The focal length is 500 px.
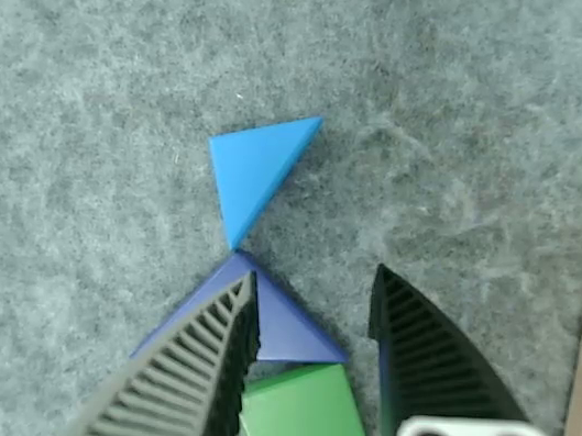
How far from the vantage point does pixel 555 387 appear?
0.518 feet

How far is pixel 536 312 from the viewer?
15.6cm

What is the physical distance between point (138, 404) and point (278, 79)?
10.2cm

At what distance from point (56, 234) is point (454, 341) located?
0.388ft

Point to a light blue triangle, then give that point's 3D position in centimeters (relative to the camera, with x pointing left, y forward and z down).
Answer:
[255,165], at (1.0, 14.2, -1.5)

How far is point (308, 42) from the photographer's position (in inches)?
5.94

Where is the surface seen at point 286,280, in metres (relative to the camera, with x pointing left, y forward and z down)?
(0.001, 0.154, 0.019)

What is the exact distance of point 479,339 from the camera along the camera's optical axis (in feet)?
0.51

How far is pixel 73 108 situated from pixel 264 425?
11.0 centimetres

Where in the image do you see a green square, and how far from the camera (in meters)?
[304,418], 0.148 meters

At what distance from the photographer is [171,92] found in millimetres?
152

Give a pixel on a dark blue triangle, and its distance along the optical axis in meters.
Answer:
(276,324), 0.148 meters

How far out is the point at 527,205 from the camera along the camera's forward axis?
15.3cm

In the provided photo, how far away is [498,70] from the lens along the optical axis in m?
0.15

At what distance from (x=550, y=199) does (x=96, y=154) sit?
0.456 ft

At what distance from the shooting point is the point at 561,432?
0.16 m

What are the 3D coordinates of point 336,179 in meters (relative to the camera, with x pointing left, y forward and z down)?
(-0.014, 0.153, -0.012)
